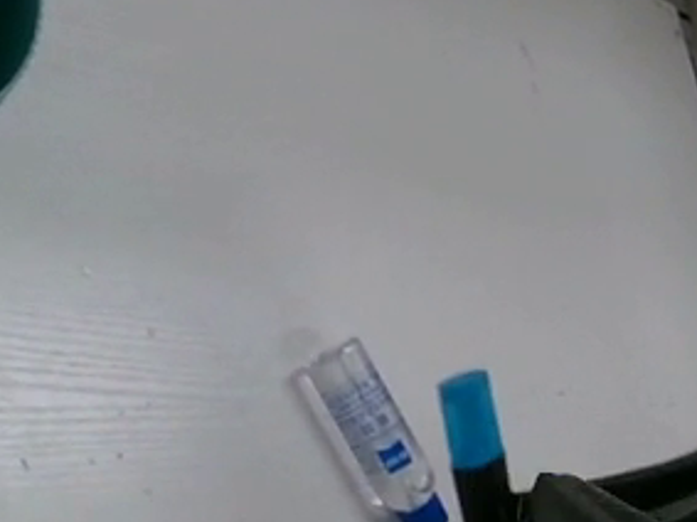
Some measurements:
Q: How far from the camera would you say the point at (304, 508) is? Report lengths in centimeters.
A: ~46.1 cm
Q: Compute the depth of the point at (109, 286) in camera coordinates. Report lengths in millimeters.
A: ~435 mm
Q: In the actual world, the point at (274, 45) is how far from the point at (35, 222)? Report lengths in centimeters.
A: ~20.4 cm
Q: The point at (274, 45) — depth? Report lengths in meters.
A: ~0.569 m
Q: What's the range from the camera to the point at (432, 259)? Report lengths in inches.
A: ~23.3 in
